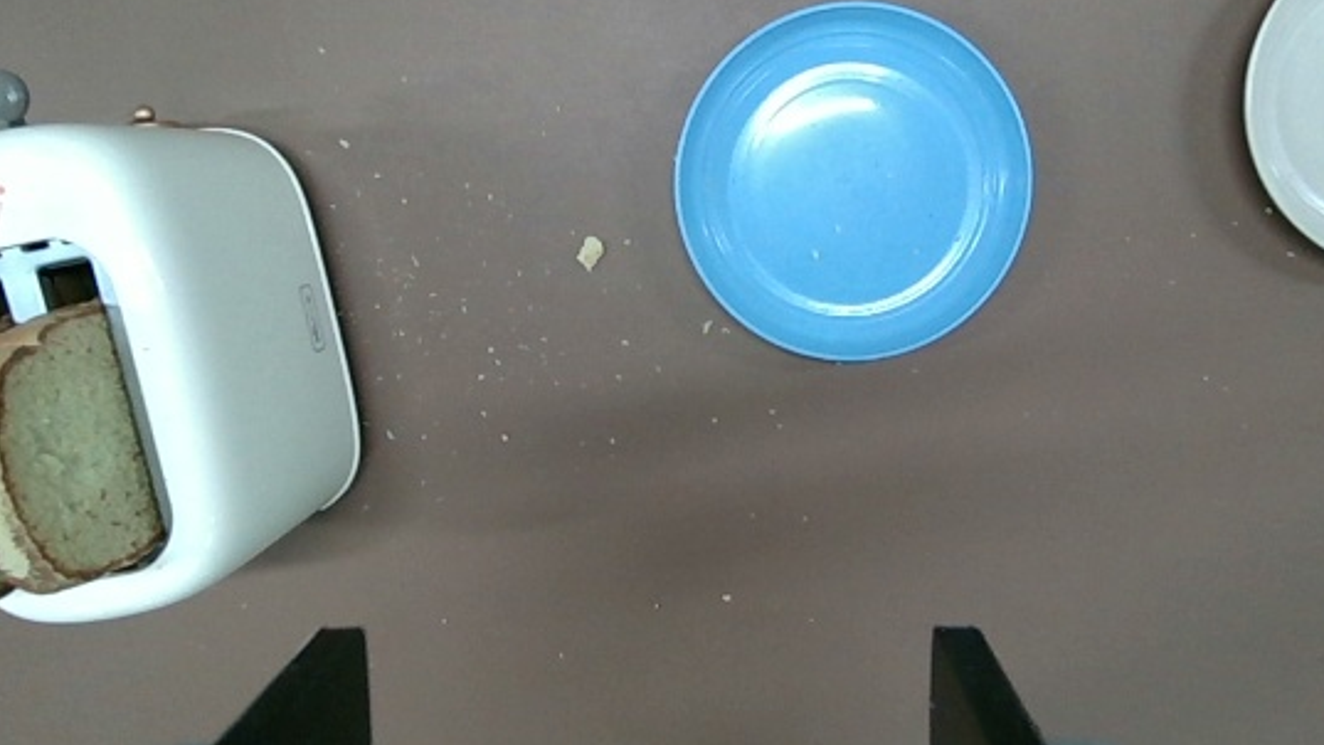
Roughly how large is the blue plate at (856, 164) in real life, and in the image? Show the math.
Real span ≈ 19.9 cm
Edge pixels: (854, 3), (854, 358)
Apparent span = 358 − 3 = 355 px
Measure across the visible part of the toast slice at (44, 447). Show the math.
Real span ≈ 10.5 cm
Edge pixels: (12, 329), (82, 584)
Apparent span = √((82 − 12)² + (584 − 329)²) = 264 px
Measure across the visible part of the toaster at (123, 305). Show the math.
Real span ≈ 21.4 cm
Edge pixels: (76, 123), (199, 591)
Apparent span = √((199 − 76)² + (591 − 123)²) = 484 px
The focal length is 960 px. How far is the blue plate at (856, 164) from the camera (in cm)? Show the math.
Distance = focal length × real span ÷ apparent span = 960 × 19.9 ÷ 355 = 53.8 cm
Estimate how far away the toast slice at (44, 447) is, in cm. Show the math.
Distance = focal length × real span ÷ apparent span = 960 × 10.5 ÷ 264 = 38.2 cm
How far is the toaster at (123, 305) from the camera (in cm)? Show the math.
Distance = focal length × real span ÷ apparent span = 960 × 21.4 ÷ 484 = 42.4 cm
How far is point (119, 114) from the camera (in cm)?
56.1
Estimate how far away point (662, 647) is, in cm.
58.9
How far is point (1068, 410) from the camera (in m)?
0.566
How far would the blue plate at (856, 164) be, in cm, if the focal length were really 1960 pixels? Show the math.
Distance = focal length × real span ÷ apparent span = 1960 × 19.9 ÷ 355 = 109.9 cm
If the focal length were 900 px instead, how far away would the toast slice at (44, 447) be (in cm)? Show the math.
Distance = focal length × real span ÷ apparent span = 900 × 10.5 ÷ 264 = 35.8 cm
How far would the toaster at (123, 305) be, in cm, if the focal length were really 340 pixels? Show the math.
Distance = focal length × real span ÷ apparent span = 340 × 21.4 ÷ 484 = 15.0 cm
